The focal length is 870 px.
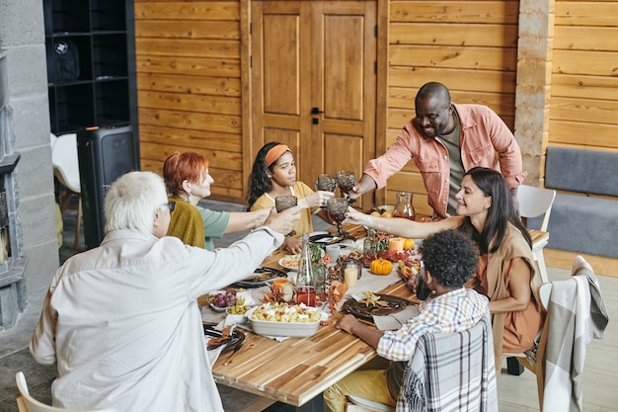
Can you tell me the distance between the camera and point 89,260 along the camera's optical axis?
258cm

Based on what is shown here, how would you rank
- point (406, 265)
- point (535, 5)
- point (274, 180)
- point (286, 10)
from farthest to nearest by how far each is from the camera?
point (286, 10) → point (535, 5) → point (274, 180) → point (406, 265)

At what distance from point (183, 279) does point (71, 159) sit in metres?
5.01

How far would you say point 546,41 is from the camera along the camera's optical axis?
20.4 ft

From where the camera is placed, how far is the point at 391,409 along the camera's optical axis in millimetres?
3121

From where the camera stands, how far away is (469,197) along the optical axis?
3.64 metres

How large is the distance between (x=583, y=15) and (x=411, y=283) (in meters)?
3.47

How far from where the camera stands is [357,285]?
365cm

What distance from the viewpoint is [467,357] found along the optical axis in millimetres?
2873

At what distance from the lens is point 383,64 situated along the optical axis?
7.19m

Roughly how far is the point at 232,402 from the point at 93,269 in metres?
1.90

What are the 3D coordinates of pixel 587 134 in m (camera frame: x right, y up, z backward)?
(2.05, 0.52, -6.39)

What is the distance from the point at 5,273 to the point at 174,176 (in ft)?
5.67

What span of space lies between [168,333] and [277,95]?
18.1ft

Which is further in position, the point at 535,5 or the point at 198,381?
the point at 535,5

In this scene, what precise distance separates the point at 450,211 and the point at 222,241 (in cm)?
268

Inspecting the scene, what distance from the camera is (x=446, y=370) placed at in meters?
2.83

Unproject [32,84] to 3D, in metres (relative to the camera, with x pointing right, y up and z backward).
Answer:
(-1.80, 0.79, -5.66)

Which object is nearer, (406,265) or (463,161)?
(406,265)

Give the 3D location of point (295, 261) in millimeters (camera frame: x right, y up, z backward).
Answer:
(-60, -249, -3914)

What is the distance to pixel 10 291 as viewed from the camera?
203 inches

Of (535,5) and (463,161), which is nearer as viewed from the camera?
(463,161)

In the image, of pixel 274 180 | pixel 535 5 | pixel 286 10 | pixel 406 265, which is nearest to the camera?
pixel 406 265
